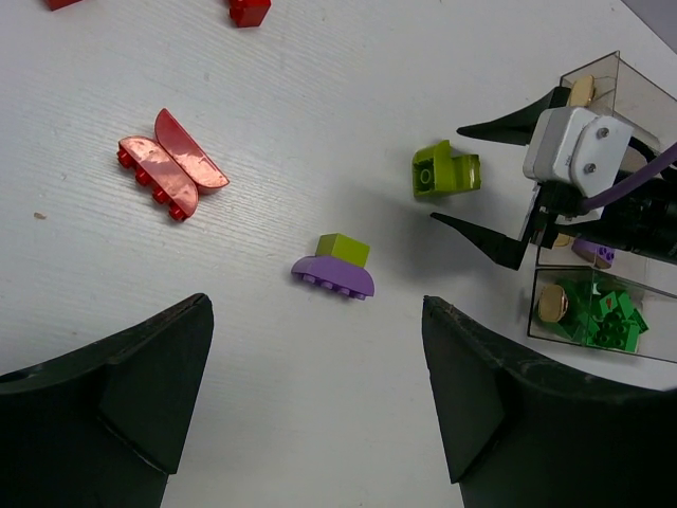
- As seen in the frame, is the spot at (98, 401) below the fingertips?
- Yes
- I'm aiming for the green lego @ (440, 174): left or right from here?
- Right
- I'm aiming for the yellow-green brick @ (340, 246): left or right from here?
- Right
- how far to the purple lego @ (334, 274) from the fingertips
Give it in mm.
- About 176 mm
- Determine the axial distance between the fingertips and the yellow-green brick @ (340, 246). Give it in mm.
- About 133 mm
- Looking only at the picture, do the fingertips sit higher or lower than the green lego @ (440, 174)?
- Lower
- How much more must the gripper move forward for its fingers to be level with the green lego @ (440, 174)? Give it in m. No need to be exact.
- About 0.21 m
